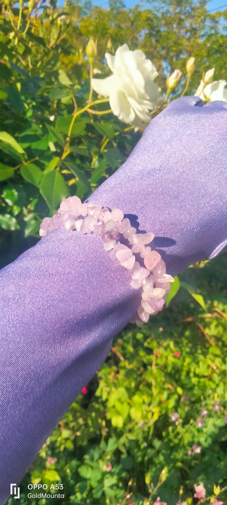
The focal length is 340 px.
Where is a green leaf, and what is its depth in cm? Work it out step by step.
Pixel: (53, 189)
Edges: (52, 170), (54, 210)
Size in pixels = sqrt((54 - 52)**2 + (210 - 170)**2) = 40 px
True size ~ 3.6 cm
Distance = focal length * true size / size in pixels = 340 * 3.6 / 40 = 30.6 cm
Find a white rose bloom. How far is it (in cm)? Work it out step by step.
Pixel: (129, 85)
Edges: (122, 46), (137, 124)
Size in pixels = sqrt((137 - 122)**2 + (124 - 46)**2) = 79 px
True size ~ 7.2 cm
Distance = focal length * true size / size in pixels = 340 * 7.2 / 79 = 31.0 cm
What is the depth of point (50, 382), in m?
0.218
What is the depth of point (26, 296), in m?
0.229
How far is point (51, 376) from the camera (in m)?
0.218
